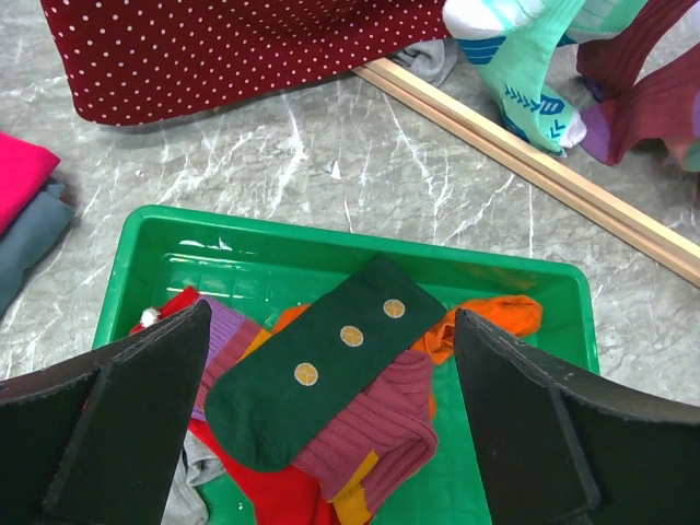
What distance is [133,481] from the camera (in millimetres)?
98

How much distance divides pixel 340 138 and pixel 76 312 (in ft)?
0.925

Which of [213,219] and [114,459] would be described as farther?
[213,219]

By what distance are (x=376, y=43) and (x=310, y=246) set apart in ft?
0.766

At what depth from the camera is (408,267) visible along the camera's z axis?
0.358 metres

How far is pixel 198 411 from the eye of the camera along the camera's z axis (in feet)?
0.945

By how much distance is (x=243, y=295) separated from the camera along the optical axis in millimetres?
357

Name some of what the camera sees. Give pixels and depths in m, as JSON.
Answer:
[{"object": "green tray", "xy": [457, 481], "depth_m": 0.346}]

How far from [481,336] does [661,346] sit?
42.9cm

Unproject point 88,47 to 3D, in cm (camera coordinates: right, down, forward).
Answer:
(-18.2, -15.2, 29.6)

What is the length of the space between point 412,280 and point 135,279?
209 mm

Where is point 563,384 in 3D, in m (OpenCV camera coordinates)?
(0.041, 0.023, 0.081)

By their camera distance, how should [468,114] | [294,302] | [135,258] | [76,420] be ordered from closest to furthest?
[76,420] → [135,258] → [294,302] → [468,114]

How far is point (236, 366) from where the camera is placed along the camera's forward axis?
0.308m

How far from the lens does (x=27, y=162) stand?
0.315 metres

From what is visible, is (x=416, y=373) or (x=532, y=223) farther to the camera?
(x=532, y=223)

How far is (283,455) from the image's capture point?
27.9 cm

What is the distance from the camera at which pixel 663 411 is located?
0.205 ft
